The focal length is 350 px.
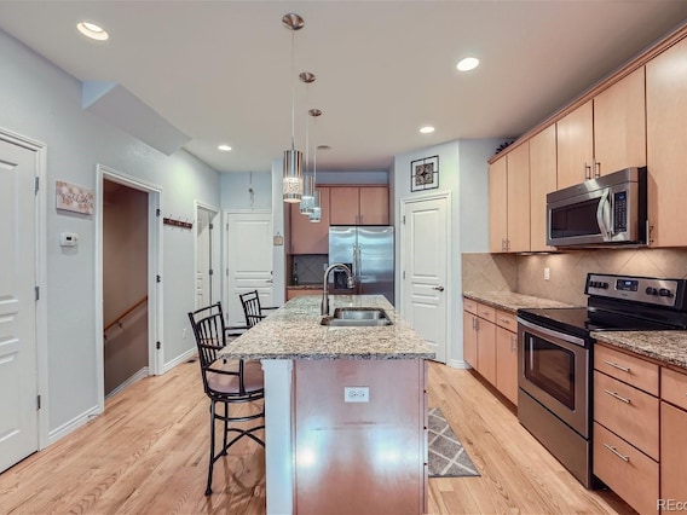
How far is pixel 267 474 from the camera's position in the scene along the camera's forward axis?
5.20 ft

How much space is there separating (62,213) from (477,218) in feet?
12.5

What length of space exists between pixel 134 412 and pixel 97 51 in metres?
2.72

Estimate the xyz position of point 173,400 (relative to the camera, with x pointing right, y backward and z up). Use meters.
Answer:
(-1.54, -3.21, -1.30)

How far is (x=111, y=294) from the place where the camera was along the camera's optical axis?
13.9 feet

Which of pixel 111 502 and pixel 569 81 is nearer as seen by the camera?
pixel 111 502

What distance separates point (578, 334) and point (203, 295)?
4731 mm

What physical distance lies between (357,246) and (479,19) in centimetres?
310

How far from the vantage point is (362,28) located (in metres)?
2.02

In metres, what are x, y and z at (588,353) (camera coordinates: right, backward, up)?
(1.32, -1.87, -0.52)

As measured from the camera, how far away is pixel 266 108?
10.2ft

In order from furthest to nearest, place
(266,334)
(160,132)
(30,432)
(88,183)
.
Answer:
(160,132) → (88,183) → (30,432) → (266,334)

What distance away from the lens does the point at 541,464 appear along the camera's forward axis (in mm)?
2146

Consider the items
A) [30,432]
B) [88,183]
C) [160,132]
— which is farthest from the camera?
[160,132]

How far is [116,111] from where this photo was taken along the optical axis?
294cm

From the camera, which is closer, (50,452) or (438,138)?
(50,452)

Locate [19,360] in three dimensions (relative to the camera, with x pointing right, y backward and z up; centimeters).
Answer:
(-204, -224, -65)

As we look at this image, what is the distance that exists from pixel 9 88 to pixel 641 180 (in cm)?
369

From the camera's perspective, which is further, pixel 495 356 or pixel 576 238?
pixel 495 356

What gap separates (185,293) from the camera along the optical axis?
443 cm

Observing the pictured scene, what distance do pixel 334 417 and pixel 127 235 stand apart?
12.1ft

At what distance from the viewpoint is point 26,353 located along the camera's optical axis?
2.28 metres

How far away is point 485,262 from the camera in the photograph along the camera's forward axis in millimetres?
3918
